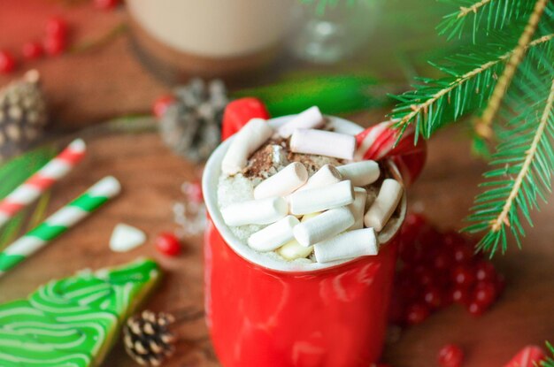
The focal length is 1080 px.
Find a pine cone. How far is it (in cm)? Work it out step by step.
Position in the image: (195, 119)
Opposite edges: (182, 156), (211, 80)
Size in pixels = √((211 − 182)² + (156 − 80)²) = 81 px
Real size ≈ 4.2 cm
Distance = focal length × real size ÷ size in pixels = 1080 × 4.2 ÷ 81 = 56.0 cm
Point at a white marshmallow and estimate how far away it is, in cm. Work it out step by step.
Position in the image: (323, 143)
Opposite edges: (290, 139), (355, 147)
Size in pixels = √((355 − 290)² + (147 − 139)²) = 65 px
Real size ≈ 2.5 cm
Distance = focal length × real size ÷ size in pixels = 1080 × 2.5 ÷ 65 = 41.5 cm
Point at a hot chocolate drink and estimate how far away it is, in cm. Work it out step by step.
Position in the image: (307, 192)
Opposite edges: (222, 167), (399, 220)
Size in pixels = √((399 − 222)² + (220 − 167)²) = 185 px
Real size ≈ 7.0 cm
Distance = focal length × real size ÷ size in pixels = 1080 × 7.0 ÷ 185 = 40.9 cm
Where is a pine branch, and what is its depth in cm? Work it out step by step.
Position in the image: (517, 171)
Opposite edges: (490, 252), (550, 70)
Size in pixels = √((550 − 490)² + (252 − 70)²) = 192 px
Real size ≈ 7.5 cm
Distance = focal length × real size ÷ size in pixels = 1080 × 7.5 ÷ 192 = 42.2 cm
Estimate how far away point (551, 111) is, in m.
0.412
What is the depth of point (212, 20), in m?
0.540
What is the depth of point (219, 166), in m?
0.434
